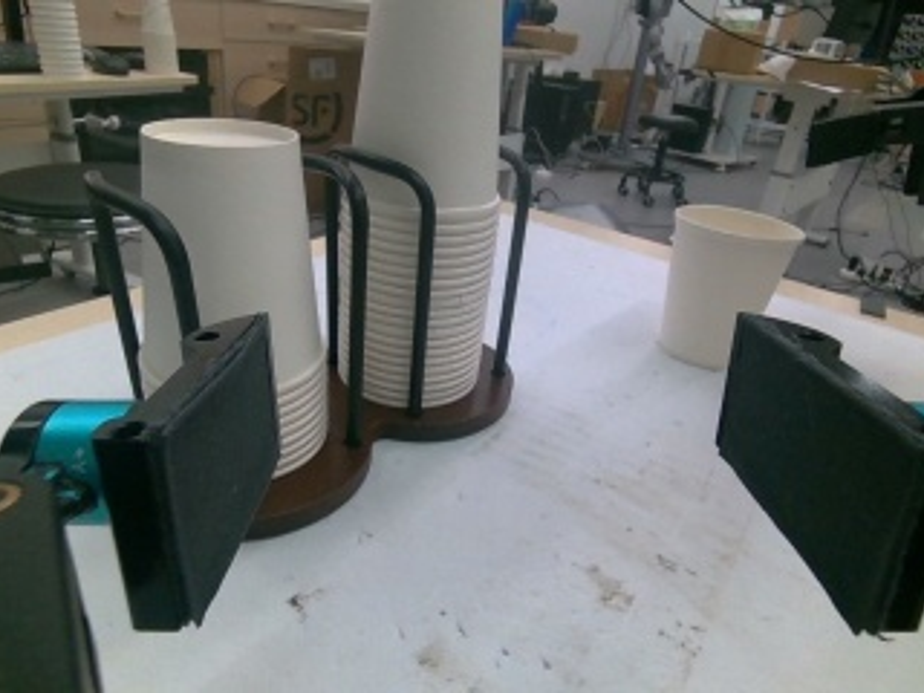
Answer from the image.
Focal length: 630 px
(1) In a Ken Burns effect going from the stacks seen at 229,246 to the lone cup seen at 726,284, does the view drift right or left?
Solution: Right.
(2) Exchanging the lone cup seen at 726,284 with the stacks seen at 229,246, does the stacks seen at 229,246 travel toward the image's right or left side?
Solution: Right.
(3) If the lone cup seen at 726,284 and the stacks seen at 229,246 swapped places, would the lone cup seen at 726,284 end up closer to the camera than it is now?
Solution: Yes.
